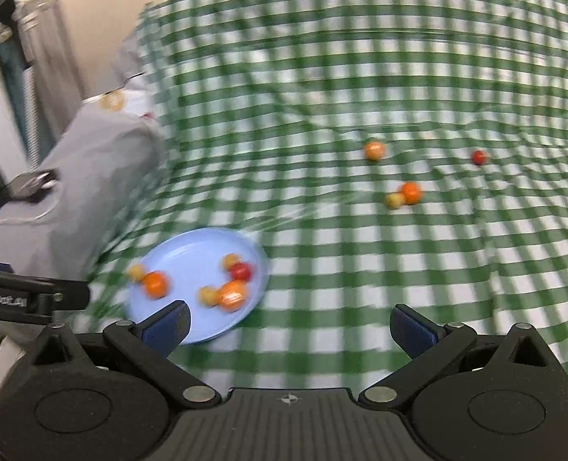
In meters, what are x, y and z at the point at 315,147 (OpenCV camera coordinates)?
(0.067, -0.179, 0.644)

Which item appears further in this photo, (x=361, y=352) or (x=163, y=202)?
(x=163, y=202)

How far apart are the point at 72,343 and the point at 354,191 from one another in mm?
499

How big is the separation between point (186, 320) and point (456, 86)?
73.8cm

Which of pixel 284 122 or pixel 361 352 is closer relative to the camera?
pixel 361 352

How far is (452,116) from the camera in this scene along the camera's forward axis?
0.61 meters

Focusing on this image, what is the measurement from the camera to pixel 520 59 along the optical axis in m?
0.50

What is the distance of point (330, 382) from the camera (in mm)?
291

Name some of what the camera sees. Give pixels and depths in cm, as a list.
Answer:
- checked cloth (376, 265): 40.2 cm

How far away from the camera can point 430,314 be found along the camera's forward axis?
330 millimetres

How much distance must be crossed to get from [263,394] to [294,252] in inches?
15.30

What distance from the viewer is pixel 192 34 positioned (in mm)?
614

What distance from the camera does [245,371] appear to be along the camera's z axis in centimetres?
31.6

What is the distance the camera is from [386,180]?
1.750 feet

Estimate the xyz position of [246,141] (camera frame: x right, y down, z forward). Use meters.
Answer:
(-0.087, -0.205, 0.688)

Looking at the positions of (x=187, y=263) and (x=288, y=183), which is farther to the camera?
(x=288, y=183)

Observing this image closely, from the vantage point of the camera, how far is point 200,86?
66.9 cm

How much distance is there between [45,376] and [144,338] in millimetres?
40
